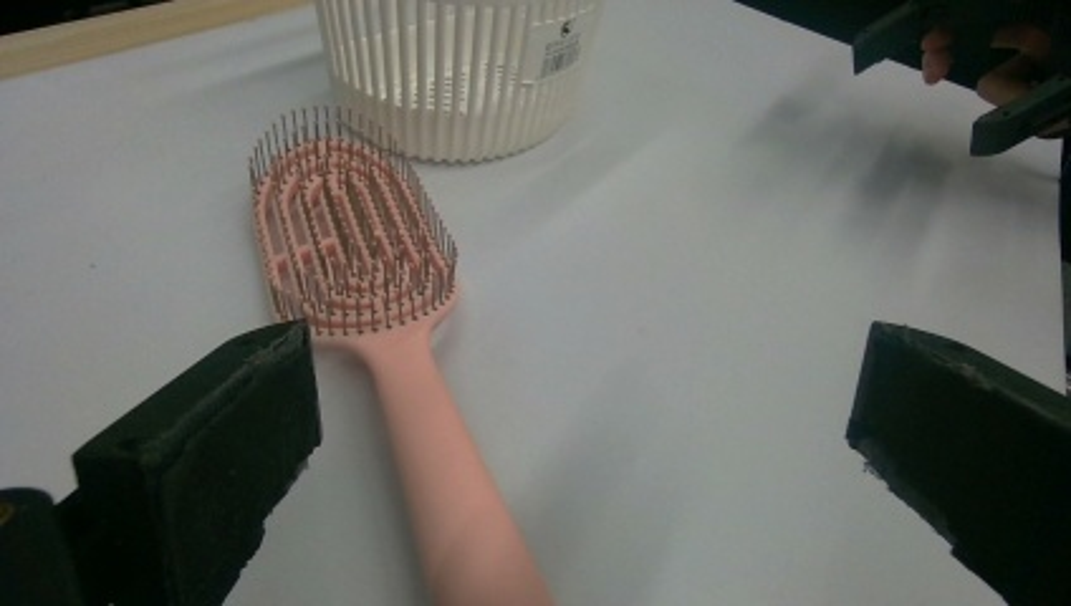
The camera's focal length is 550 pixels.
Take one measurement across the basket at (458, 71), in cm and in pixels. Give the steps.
Physical size ≈ 12.8 cm
Edges: (332, 80), (579, 80)
Apparent size = 579 - 332 = 247 px
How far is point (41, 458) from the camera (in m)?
0.163
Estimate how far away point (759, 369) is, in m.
0.228
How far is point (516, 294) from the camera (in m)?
0.236
